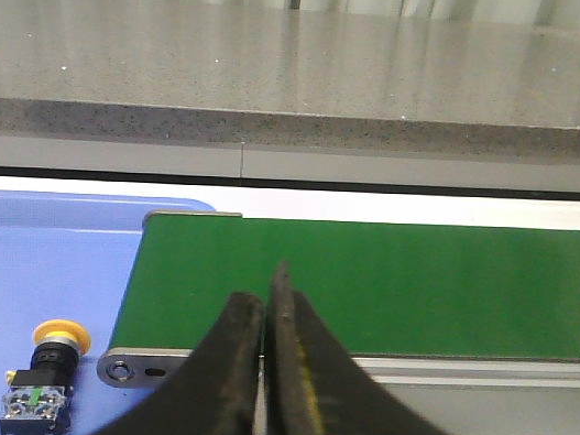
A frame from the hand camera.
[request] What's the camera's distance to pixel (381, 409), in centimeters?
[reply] 7.1 cm
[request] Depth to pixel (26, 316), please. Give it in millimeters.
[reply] 420 mm
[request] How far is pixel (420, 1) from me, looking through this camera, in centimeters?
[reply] 108.4 cm
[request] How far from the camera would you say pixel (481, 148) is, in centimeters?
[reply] 61.1 cm
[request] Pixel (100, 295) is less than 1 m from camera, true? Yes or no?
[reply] Yes
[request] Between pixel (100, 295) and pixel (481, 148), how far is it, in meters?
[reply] 0.430 m
